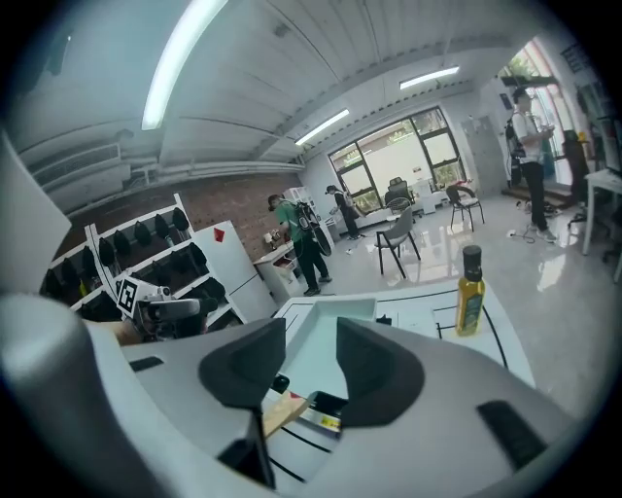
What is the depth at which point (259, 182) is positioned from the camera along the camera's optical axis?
10.829ft

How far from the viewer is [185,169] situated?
1.604 meters

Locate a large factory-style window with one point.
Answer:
(397, 157)

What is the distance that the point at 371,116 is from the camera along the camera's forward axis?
2.925 meters

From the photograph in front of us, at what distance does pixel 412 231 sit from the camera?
2.572 meters

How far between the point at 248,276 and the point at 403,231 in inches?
80.80

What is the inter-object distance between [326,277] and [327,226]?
2.007m

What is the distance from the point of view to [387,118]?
2.858 m

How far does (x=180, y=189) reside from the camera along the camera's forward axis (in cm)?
183.4

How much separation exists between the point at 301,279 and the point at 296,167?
3.290 m

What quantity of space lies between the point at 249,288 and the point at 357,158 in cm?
428.4

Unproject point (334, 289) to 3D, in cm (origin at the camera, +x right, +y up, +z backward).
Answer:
(34.4, -60.5, -204.5)

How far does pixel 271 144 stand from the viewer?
2.616 meters

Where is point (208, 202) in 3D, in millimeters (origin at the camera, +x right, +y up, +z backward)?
(-1800, 781, -2226)

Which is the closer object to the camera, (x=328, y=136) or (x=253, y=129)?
(x=253, y=129)

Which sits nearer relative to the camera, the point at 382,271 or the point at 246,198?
the point at 382,271

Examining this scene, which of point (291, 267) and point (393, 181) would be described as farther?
point (393, 181)

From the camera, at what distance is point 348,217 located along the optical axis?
3.541 metres
